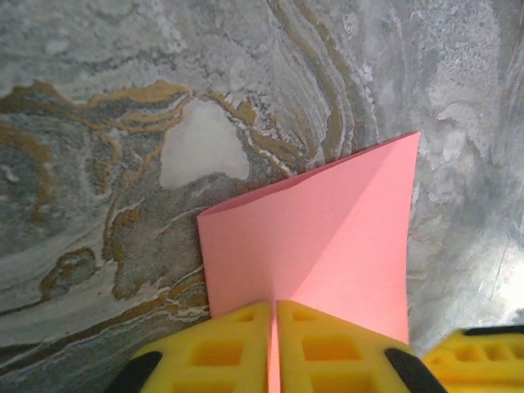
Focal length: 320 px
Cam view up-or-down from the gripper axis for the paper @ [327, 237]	up
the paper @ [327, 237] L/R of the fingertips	right
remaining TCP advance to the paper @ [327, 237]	1.8 centimeters
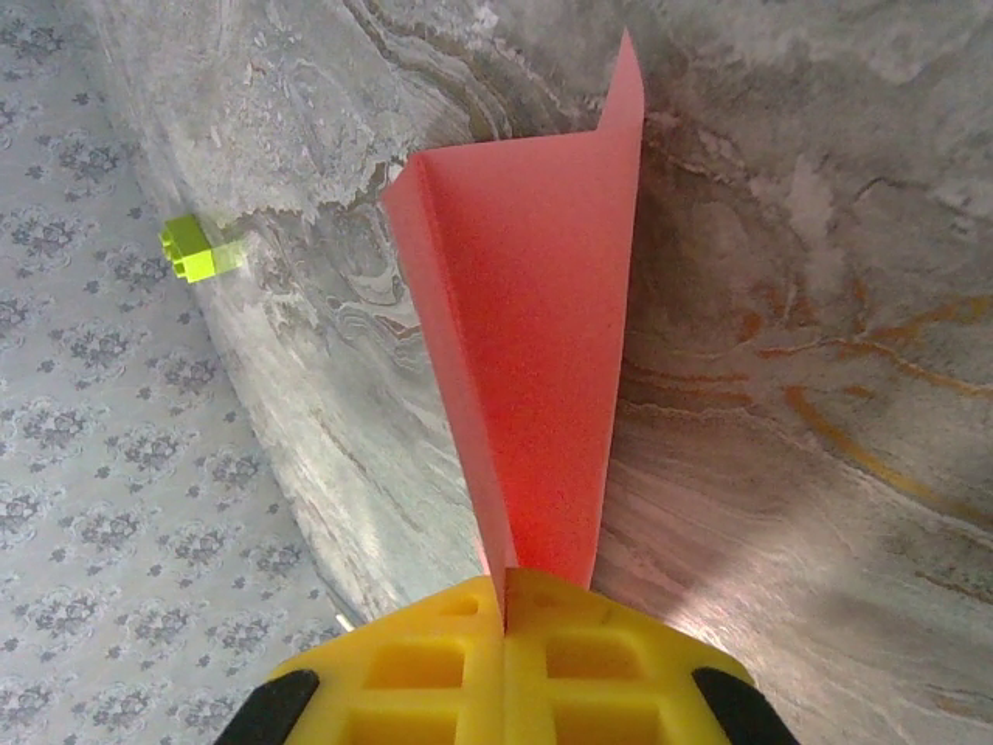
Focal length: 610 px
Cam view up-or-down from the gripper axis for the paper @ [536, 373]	up
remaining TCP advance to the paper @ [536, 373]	2.8 centimeters
